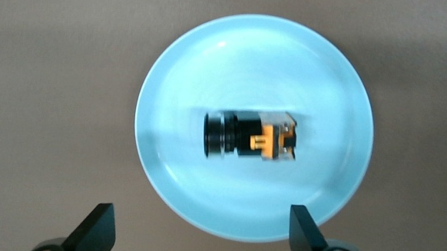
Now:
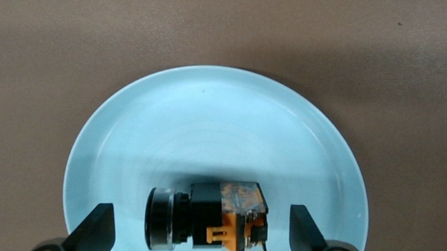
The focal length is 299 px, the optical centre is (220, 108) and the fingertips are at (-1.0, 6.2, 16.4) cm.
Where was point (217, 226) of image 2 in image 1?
[259, 134]
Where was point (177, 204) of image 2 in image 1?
[227, 122]
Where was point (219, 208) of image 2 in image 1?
[259, 123]
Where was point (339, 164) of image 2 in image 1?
[352, 95]
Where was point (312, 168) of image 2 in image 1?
[330, 100]
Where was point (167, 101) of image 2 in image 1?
[212, 49]
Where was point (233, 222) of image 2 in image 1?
[271, 132]
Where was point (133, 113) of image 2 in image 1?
[183, 62]
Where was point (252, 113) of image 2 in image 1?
[281, 55]
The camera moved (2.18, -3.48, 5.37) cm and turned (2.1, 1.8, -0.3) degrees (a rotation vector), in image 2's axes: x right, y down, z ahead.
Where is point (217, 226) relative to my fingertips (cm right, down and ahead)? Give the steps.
Same point in image 1: (259, 134)
Lens distortion: small
Without the rotation = (259, 134) rotated by (-2.1, -1.8, 0.3) degrees = (249, 145)
Disparity in y = 145 - 226 = -81 px
Pixels from centre = 145 - 108 = 37 px
Depth = (focal length * move down - pixels from centre * move ahead) / disparity = (299 * (-3.48) - 37 * 5.37) / (-81) = (-1040.52 - 198.69) / (-81) = -1239.21 / (-81) = 15.3 cm
Right of the camera = (x - centre x) * depth / focal length = (217 - 220) * 15.3 / 299 = -0.2 cm
Down from the camera = (y - centre y) * depth / focal length = (226 - 108) * 15.3 / 299 = 6.0 cm
Offset = (right, down, depth) - fingertips = (-0.2, 6.0, 15.3) - (-1.0, 6.2, 16.4) = (0.8, -0.2, -1.1) cm
Would closing now pinch that exact spot? yes
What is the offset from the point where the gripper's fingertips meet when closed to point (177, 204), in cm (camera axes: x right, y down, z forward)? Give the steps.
Same point in image 1: (227, 122)
Lens distortion: small
Without the rotation = (227, 122) rotated by (-2.1, -1.8, 0.3) degrees = (218, 133)
Disparity in y = 133 - 204 = -71 px
Pixels from centre = 133 - 108 = 25 px
Depth = (focal length * move down - pixels from centre * move ahead) / disparity = (299 * (-3.48) - 25 * 5.37) / (-71) = (-1040.52 - 134.25) / (-71) = -1174.77 / (-71) = 16.5 cm
Right of the camera = (x - centre x) * depth / focal length = (177 - 220) * 16.5 / 299 = -2.4 cm
Down from the camera = (y - centre y) * depth / focal length = (204 - 108) * 16.5 / 299 = 5.3 cm
Offset = (right, down, depth) - fingertips = (-2.4, 5.3, 16.5) - (-1.0, 6.2, 16.4) = (-1.4, -0.9, 0.1) cm
Would closing now pinch that exact spot? yes
